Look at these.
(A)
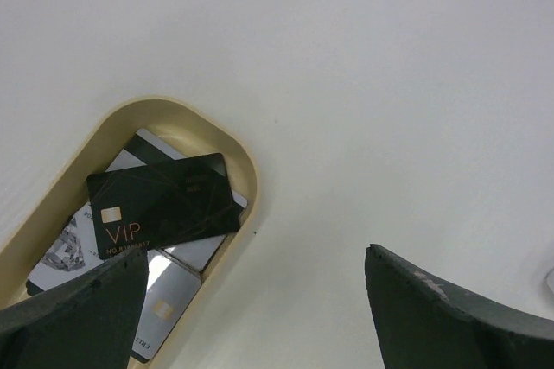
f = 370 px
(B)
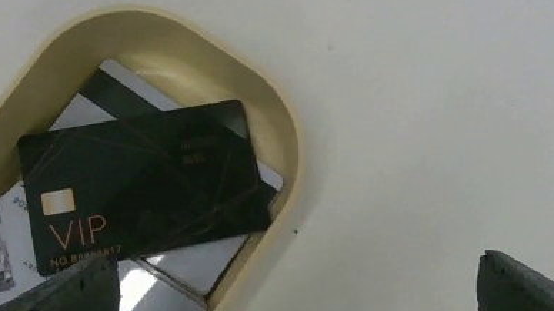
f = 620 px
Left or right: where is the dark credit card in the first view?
left

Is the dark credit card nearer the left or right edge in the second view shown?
left

